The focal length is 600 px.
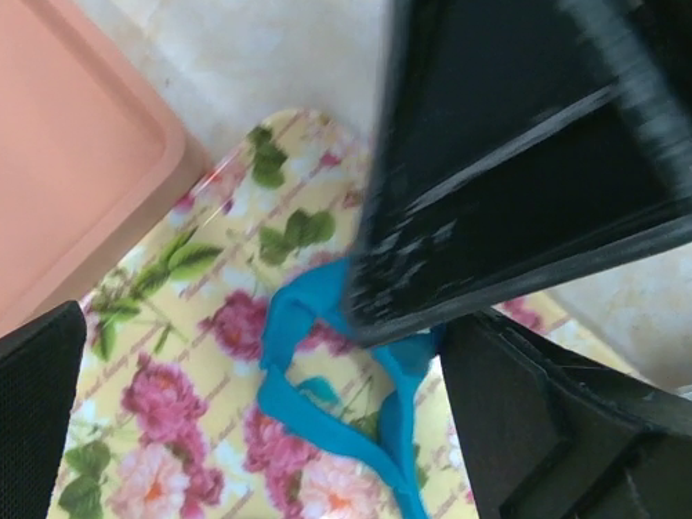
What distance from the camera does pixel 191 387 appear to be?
24.5cm

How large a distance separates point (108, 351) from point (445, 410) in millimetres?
143

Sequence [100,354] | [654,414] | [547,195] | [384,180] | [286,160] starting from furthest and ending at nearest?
1. [286,160]
2. [100,354]
3. [384,180]
4. [547,195]
5. [654,414]

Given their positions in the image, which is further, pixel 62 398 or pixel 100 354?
pixel 100 354

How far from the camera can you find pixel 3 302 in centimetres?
23.9

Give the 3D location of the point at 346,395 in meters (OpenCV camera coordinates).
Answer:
(-0.001, 0.056, 0.250)

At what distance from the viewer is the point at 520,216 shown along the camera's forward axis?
0.359 feet

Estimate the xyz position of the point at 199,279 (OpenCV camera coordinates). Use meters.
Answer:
(-0.064, 0.009, 0.255)

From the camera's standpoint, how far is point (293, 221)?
26.6 cm

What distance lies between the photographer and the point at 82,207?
0.820ft

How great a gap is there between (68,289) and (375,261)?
0.15 metres

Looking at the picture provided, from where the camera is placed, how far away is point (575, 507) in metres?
0.09

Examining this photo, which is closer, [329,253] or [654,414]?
[654,414]

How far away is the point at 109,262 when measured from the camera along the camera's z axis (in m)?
0.23

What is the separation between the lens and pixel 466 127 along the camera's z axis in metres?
0.11

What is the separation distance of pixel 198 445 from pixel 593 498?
185 mm

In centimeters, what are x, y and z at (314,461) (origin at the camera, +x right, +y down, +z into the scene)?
(-1.4, 8.1, 24.3)

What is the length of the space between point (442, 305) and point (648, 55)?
0.189ft

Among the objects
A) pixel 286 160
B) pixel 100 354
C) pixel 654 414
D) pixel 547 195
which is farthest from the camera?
pixel 286 160

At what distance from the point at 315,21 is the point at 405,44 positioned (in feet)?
0.65

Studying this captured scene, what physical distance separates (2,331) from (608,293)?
0.25 m

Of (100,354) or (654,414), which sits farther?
(100,354)

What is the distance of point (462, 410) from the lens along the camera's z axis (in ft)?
0.46
